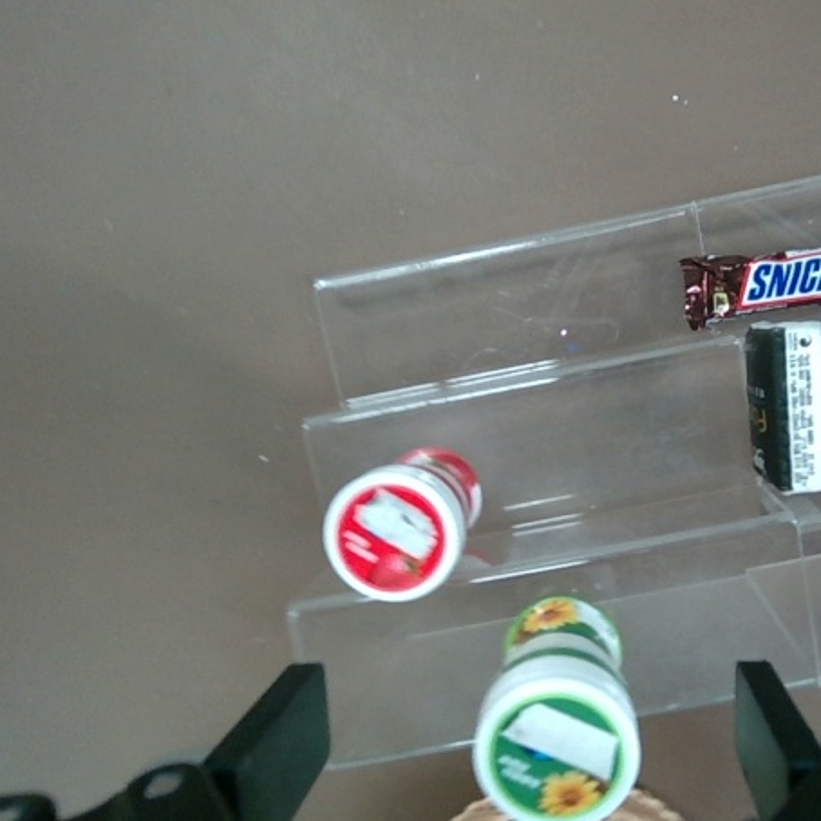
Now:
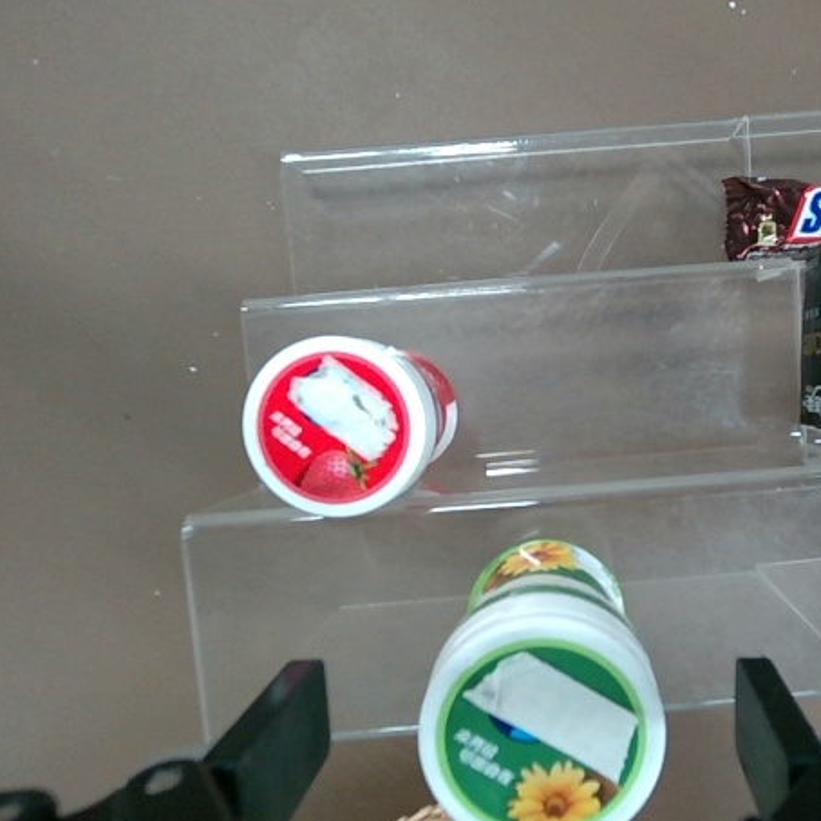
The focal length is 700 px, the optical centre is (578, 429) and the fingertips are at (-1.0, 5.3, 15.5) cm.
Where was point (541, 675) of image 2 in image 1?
[551, 716]
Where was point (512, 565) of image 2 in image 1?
[531, 622]
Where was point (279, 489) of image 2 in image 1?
[358, 586]
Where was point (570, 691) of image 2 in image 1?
[571, 725]
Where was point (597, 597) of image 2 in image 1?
[589, 651]
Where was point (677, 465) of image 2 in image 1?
[656, 515]
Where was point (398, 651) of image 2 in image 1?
[457, 686]
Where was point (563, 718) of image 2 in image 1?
[568, 743]
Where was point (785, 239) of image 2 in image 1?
[736, 306]
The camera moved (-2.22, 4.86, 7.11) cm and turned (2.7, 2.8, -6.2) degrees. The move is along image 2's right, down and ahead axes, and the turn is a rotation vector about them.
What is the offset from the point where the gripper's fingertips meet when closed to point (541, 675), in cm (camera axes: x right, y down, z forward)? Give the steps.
Match in image 1: (551, 716)
Lens distortion: small
Without the rotation = (551, 716) rotated by (-2.7, -2.8, 6.2) degrees = (482, 750)
Shift in y = 750 - 675 = 75 px
Pixels from centre = 750 - 429 = 321 px
Depth = (focal length * move down - pixels from centre * move ahead) / shift = (700 * 4.86 - 321 * 7.11) / 75 = (3402 - 2282.31) / 75 = 1119.69 / 75 = 14.9 cm
Right of the camera = (x - centre x) * depth / focal length = (541 - 578) * 14.9 / 700 = -0.8 cm
Down from the camera = (y - centre y) * depth / focal length = (675 - 429) * 14.9 / 700 = 5.2 cm
From the fingertips = (right, down, depth) - fingertips = (-0.8, 5.2, 14.9) - (-1.0, 5.3, 15.5) = (0.2, -0.1, -0.6) cm
Between the fingers? yes
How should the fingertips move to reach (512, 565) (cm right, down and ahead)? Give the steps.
Match in image 1: (531, 622)
Lens distortion: small
Without the rotation = (531, 622) rotated by (-2.7, -2.8, 6.2) degrees = (473, 651)
Shift in y = 651 - 565 = 86 px
Pixels from centre = 651 - 429 = 222 px
Depth = (focal length * move down - pixels from centre * move ahead) / shift = (700 * 4.86 - 222 * 7.11) / 86 = (3402 - 1578.42) / 86 = 1823.58 / 86 = 21.2 cm
Right of the camera = (x - centre x) * depth / focal length = (512 - 578) * 21.2 / 700 = -2.0 cm
Down from the camera = (y - centre y) * depth / focal length = (565 - 429) * 21.2 / 700 = 4.1 cm
From the fingertips = (right, down, depth) - fingertips = (-2.0, 4.1, 21.2) - (-1.0, 5.3, 15.5) = (-1.0, -1.2, 5.7) cm
Between the fingers? no
